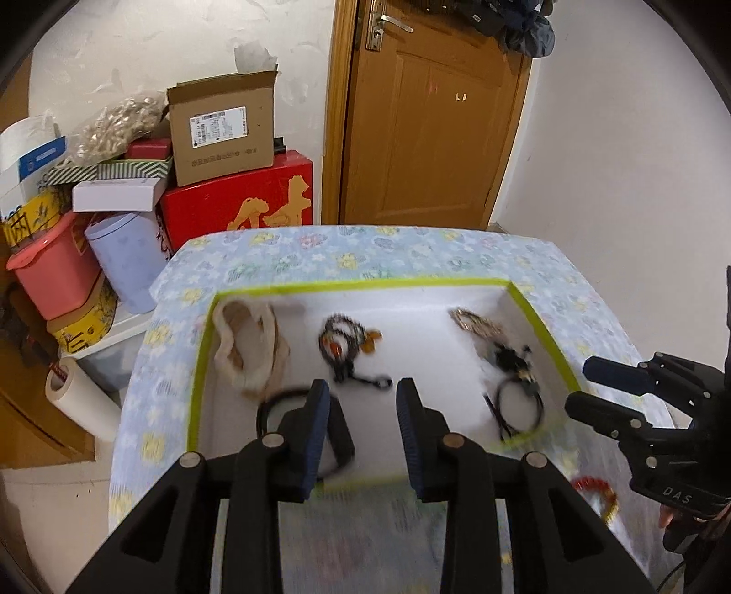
By my estimate, the surface at x=392, y=131 is 76.9 cm from the camera.
The distance between the lens and the surface at x=482, y=288 is 25.6 cm.
Looking through the camera, the surface at x=532, y=277 is about 32.6 cm away.
The image puts the surface at x=277, y=153 at a depth of 67.5 cm.
Straight-line distance, the surface at x=214, y=208 to the surface at x=439, y=436: 68.7 cm.
Measured in 3D, the distance from the surface at x=392, y=131 to the surface at x=277, y=153 is 37.7 cm.
